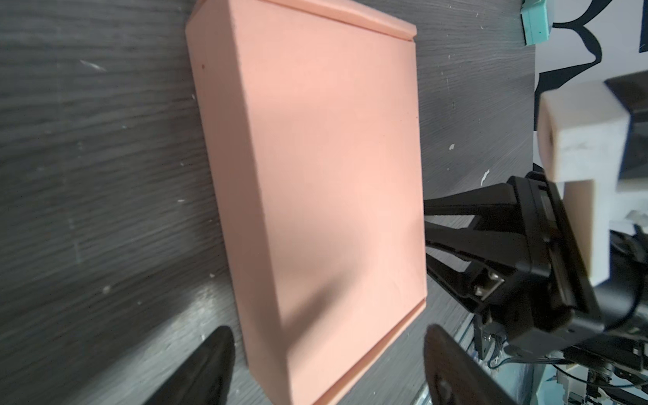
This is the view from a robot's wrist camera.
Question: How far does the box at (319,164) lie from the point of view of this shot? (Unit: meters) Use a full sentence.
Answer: From the lens, the box at (319,164) is about 0.098 meters away.

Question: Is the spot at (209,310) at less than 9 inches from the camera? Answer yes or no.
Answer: yes

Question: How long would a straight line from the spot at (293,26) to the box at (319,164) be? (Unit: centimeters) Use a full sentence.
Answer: A straight line from the spot at (293,26) to the box at (319,164) would be 4.5 centimeters long.

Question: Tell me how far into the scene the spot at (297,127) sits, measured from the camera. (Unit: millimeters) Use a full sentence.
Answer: Along the camera's viewing axis, the spot at (297,127) is 90 millimeters out.

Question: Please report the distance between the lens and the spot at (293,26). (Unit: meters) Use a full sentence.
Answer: From where the picture was taken, the spot at (293,26) is about 0.086 meters away.

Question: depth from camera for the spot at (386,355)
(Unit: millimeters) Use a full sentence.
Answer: The range from the camera to the spot at (386,355) is 222 millimeters.

